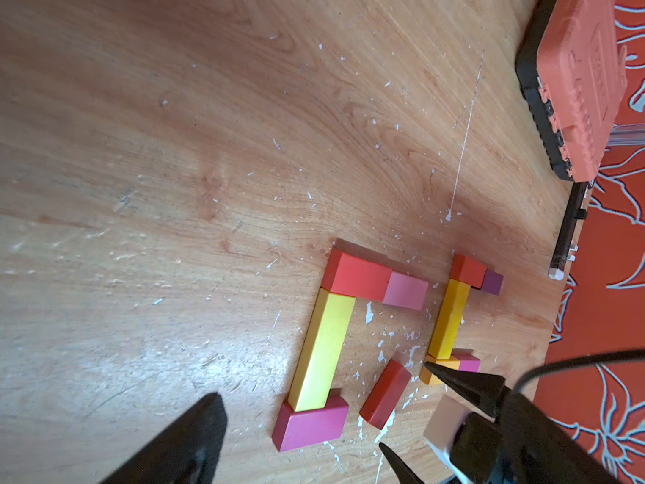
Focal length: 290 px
To center the gripper on the magenta block @ (309, 421), go left or right?
Left, that's it.
You're trying to reach the long yellow bar @ (322, 352). Move left or right?
I'm going with left.
If I wanted my jaws lined up with the orange-red block @ (359, 276), how far would I slide sideways?
Maybe 0.1 inches to the left.
What's the left-right separation from the fingertips to the yellow-orange bar @ (448, 319)?
Probably 4.0 inches to the right.
fingertips to the orange-red block @ (359, 276), forward component along the gripper's pointing direction only?
5.3 inches in the pointing direction.
What's the approach-axis offset to the long yellow bar @ (322, 352) from the fingertips?
4.0 inches more.
